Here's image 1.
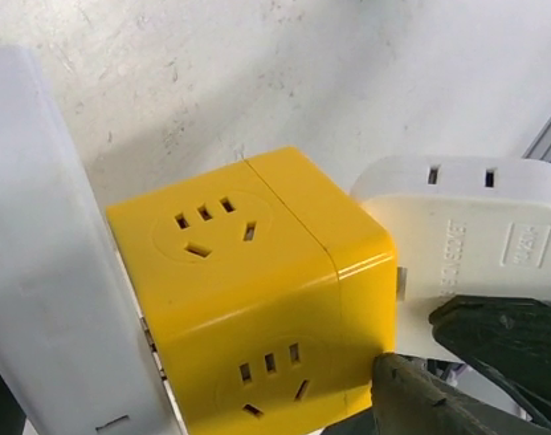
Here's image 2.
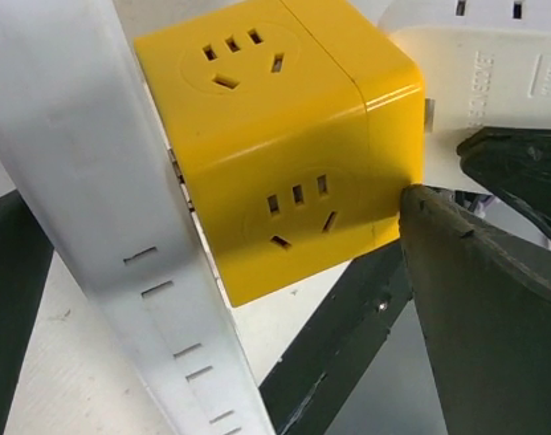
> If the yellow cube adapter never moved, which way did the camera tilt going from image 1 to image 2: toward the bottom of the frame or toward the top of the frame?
toward the bottom of the frame
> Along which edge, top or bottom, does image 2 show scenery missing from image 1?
bottom
